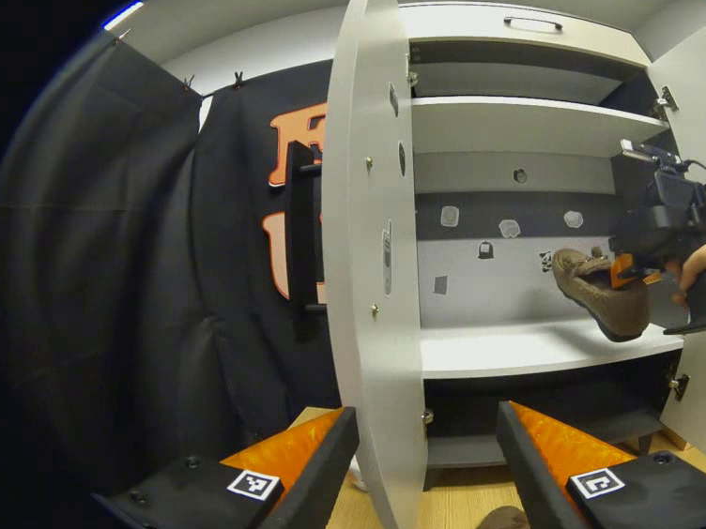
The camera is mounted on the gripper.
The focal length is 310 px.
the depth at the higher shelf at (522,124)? Approximately 42.2 centimetres.
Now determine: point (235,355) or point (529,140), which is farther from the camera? Point (235,355).
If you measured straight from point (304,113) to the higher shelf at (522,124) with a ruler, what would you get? Approximately 82.1 centimetres.
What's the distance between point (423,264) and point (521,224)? Approximately 23.3 centimetres.
